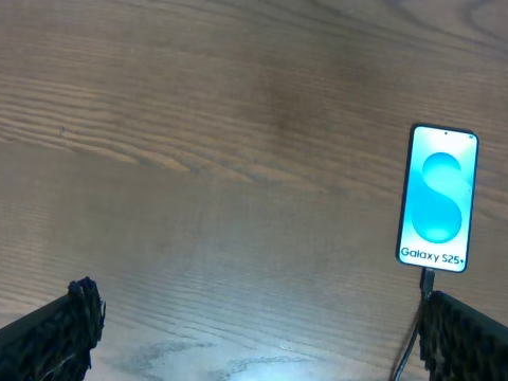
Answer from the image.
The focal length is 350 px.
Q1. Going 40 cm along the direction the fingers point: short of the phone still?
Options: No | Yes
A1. No

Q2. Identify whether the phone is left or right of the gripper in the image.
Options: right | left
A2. right

